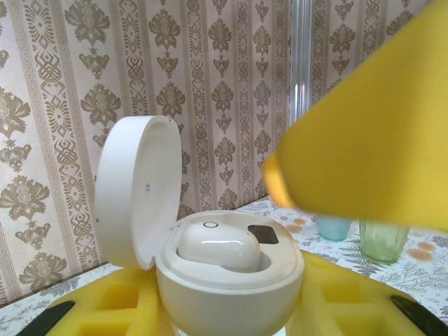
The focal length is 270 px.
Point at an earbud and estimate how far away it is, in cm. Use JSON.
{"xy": [227, 246], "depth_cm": 6.5}
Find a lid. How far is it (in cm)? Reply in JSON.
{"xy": [151, 169], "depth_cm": 8.2}
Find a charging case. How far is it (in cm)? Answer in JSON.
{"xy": [208, 300], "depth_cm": 5.6}
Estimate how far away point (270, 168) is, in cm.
8.0
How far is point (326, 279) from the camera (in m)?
0.068
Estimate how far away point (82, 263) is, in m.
0.507
